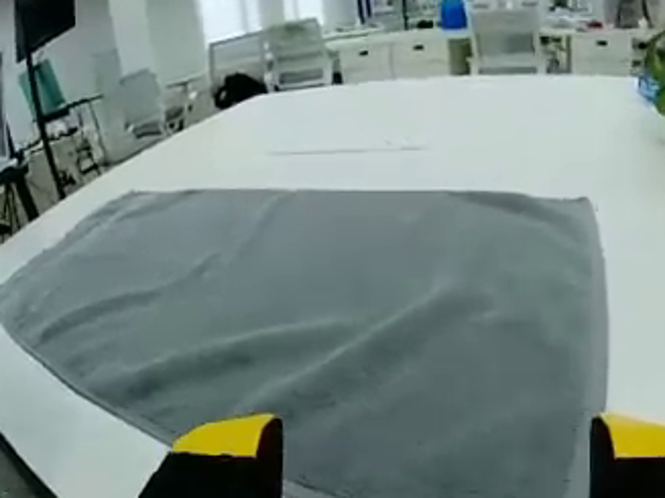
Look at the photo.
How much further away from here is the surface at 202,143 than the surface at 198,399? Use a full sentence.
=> Seen from the camera, the surface at 202,143 lies further off than the surface at 198,399 by about 65.9 centimeters.
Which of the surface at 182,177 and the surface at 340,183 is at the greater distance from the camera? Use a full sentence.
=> Comparing the surface at 182,177 with the surface at 340,183, the object at greater depth is the surface at 182,177.
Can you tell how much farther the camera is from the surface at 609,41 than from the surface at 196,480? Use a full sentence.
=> The range offset of the surface at 609,41 beyond the surface at 196,480 is 194.6 centimeters.
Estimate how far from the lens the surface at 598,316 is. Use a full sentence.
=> As far as I can tell, the surface at 598,316 is 24.7 centimeters from the camera.
